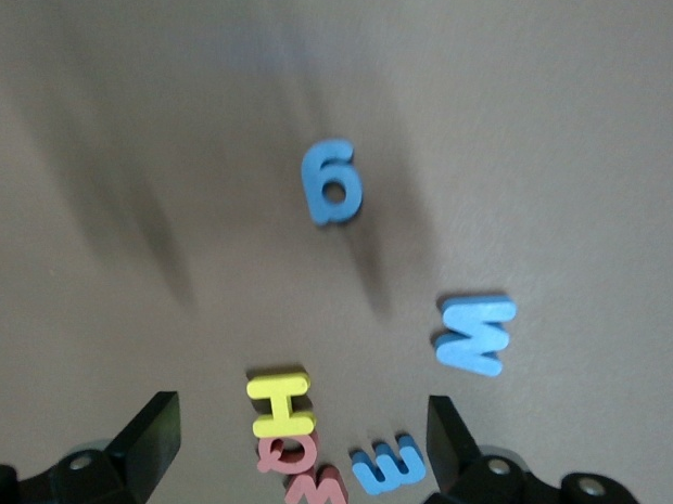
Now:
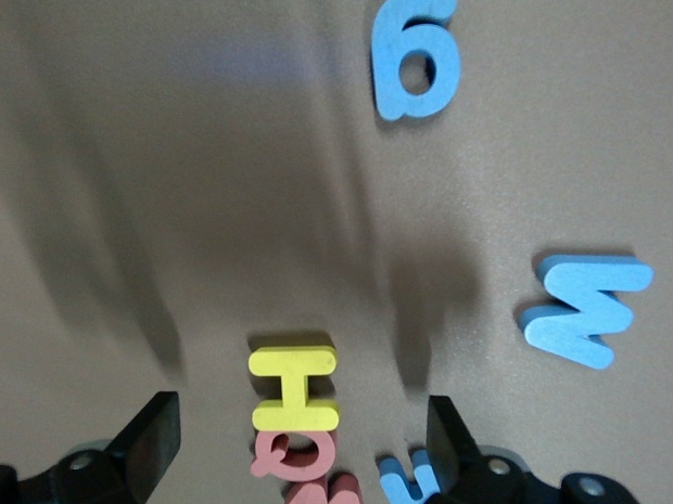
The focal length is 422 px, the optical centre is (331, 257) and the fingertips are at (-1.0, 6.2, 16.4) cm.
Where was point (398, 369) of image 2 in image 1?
[356, 386]
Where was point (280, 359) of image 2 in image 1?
[269, 385]
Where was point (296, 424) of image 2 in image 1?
[284, 431]
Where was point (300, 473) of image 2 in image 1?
[293, 467]
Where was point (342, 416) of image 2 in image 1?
[319, 423]
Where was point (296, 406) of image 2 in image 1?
[283, 418]
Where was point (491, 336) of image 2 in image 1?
[416, 358]
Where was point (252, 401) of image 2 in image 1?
[253, 416]
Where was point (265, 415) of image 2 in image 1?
[261, 426]
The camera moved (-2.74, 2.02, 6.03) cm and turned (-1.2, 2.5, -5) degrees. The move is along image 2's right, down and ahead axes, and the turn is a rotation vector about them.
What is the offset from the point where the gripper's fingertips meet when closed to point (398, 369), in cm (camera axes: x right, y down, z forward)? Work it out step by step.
Match in image 1: (356, 386)
Lens distortion: small
Without the rotation = (356, 386) rotated by (1.2, -2.5, 5) degrees = (327, 377)
Shift in x = 327 - 398 = -71 px
Pixels from centre = 327 - 331 = -4 px
Depth = (focal length × move right - pixels from centre × move ahead) / shift = (422 × (-2.74) - (-4) × 6.03) / (-71) = (-1156.28 - (-24.12)) / (-71) = -1132.16 / (-71) = 15.9 cm
Right of the camera = (x - centre x) × depth / focal length = (398 - 331) × 15.9 / 422 = 2.5 cm
Down from the camera = (y - centre y) × depth / focal length = (369 - 257) × 15.9 / 422 = 4.2 cm
Offset = (right, down, depth) - fingertips = (2.5, 4.2, 15.9) - (-1.0, 6.2, 16.4) = (3.5, -2.0, -0.5) cm
Between the fingers? no
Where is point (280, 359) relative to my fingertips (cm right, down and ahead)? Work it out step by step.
Match in image 1: (269, 385)
Lens distortion: small
Without the rotation = (269, 385) rotated by (1.2, -2.5, 5) degrees = (240, 370)
Shift in x = 240 - 280 = -40 px
Pixels from centre = 240 - 331 = -91 px
Depth = (focal length × move right - pixels from centre × move ahead) / shift = (422 × (-2.74) - (-91) × 6.03) / (-40) = (-1156.28 - (-548.73)) / (-40) = -607.55 / (-40) = 15.2 cm
Right of the camera = (x - centre x) × depth / focal length = (280 - 331) × 15.2 / 422 = -1.8 cm
Down from the camera = (y - centre y) × depth / focal length = (359 - 257) × 15.2 / 422 = 3.7 cm
Offset = (right, down, depth) - fingertips = (-1.8, 3.7, 15.2) - (-1.0, 6.2, 16.4) = (-0.8, -2.5, -1.2) cm
Between the fingers? no
